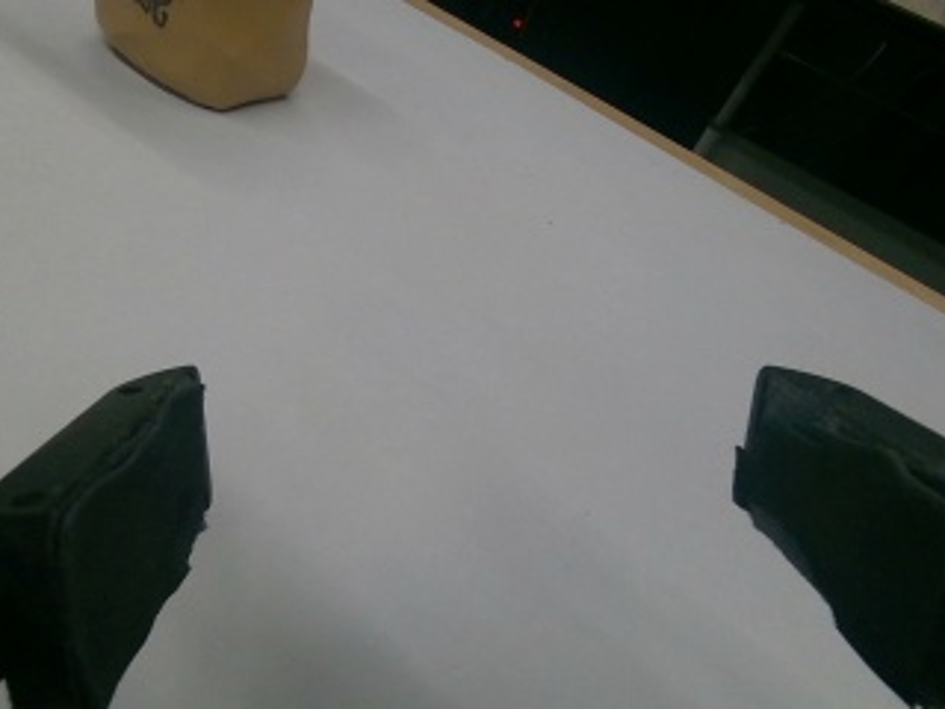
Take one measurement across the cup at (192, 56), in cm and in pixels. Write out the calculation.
Actual size ≈ 7.4 cm
Edge pixels: (116, 56), (305, 56)
Size in pixels = 305 - 116 = 189 px
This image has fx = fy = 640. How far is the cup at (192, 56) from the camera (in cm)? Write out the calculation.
Depth = focal length × actual size / size in pixels = 640 × 7.4 / 189 = 25.1 cm
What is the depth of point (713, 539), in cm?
17.3
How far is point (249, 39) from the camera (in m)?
0.237
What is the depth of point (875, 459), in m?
0.071
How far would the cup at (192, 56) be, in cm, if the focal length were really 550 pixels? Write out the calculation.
Depth = focal length × actual size / size in pixels = 550 × 7.4 / 189 = 21.5 cm
